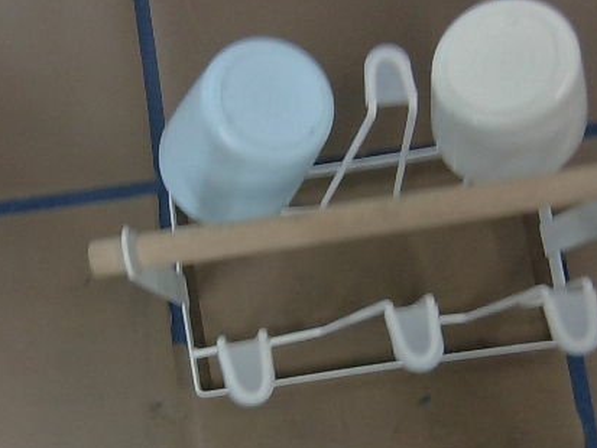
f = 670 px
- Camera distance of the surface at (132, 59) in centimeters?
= 45
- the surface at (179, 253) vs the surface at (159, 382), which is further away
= surface at (159, 382)
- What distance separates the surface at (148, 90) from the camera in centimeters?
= 44
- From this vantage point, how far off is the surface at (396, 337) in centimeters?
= 26
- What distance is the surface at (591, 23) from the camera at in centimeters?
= 46
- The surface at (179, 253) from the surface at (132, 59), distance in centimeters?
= 24
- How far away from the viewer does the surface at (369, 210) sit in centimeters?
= 25
